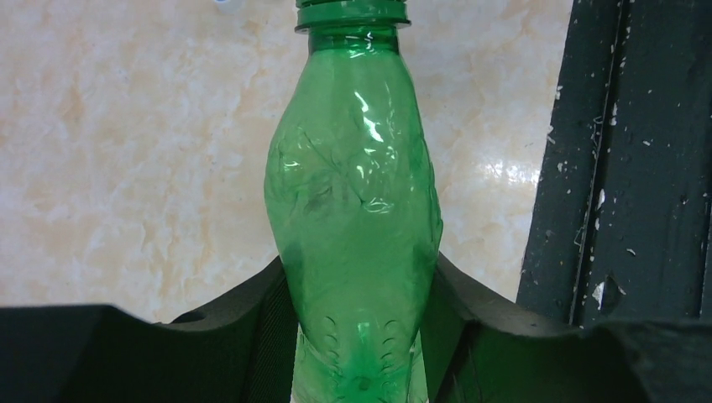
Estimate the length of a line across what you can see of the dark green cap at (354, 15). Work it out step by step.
Real span ≈ 2.8 cm
Endpoints: (298, 15), (406, 15)
Span in the image = 406 - 298 = 108 px
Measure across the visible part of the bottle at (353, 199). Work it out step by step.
Real span ≈ 4.9 cm
Endpoints: (267, 213), (434, 188)
Span in the image = √((434 - 267)² + (213 - 188)²) = 169 px
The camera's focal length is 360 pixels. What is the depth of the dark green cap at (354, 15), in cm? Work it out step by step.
Depth = focal length · real span / span in the image = 360 · 2.8 / 108 = 9.3 cm
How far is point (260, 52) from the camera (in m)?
0.34
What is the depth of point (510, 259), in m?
0.25
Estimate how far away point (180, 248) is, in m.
0.31
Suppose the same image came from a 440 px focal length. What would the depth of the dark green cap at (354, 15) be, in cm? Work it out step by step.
Depth = focal length · real span / span in the image = 440 · 2.8 / 108 = 11.4 cm
